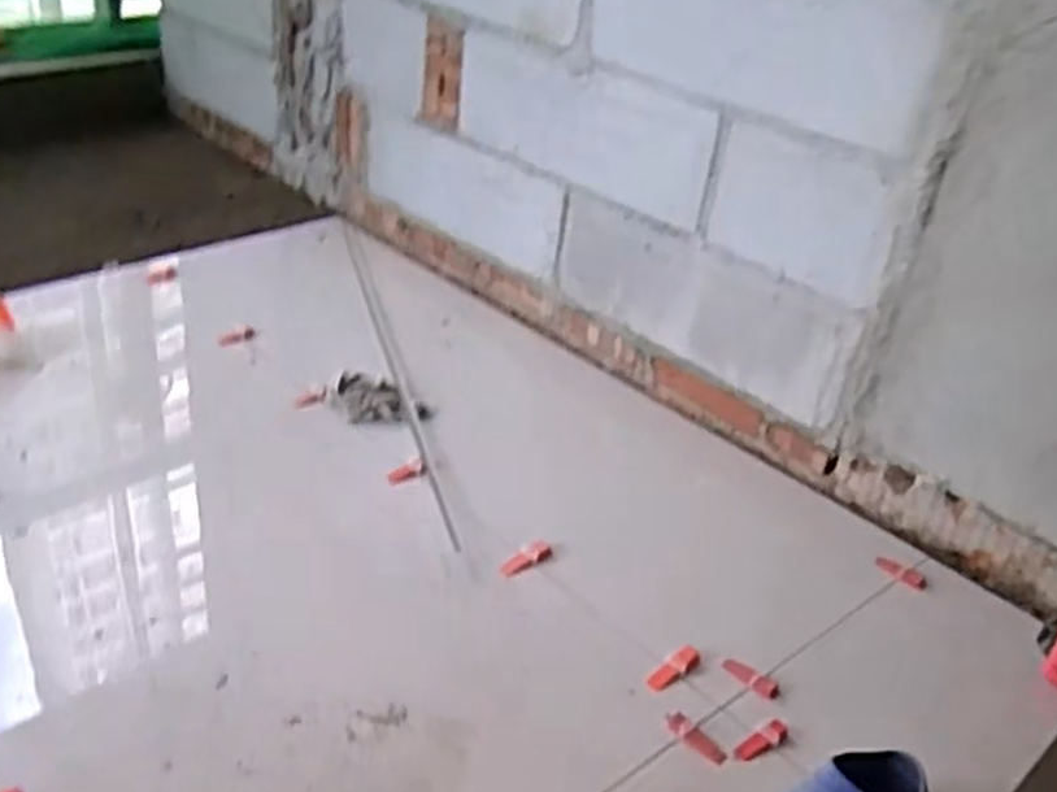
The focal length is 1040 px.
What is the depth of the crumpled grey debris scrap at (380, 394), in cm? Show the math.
Edges: (327, 397), (432, 409)
Physical span: about 17.6 cm
Apparent span = sqrt((432 - 327)^2 + (409 - 397)^2) = 106 px
Distance from the camera = focal length * physical span / apparent span = 1040 * 17.6 / 106 = 172.7 cm
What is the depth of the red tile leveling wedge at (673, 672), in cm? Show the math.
Edges: (648, 689), (698, 650)
Physical span: about 7.8 cm
Apparent span = sqrt((698 - 648)^2 + (689 - 650)^2) = 63 px
Distance from the camera = focal length * physical span / apparent span = 1040 * 7.8 / 63 = 128.8 cm
